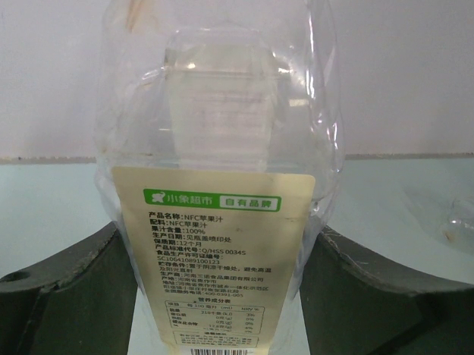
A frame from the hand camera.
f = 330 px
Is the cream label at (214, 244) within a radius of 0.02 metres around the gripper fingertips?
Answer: no
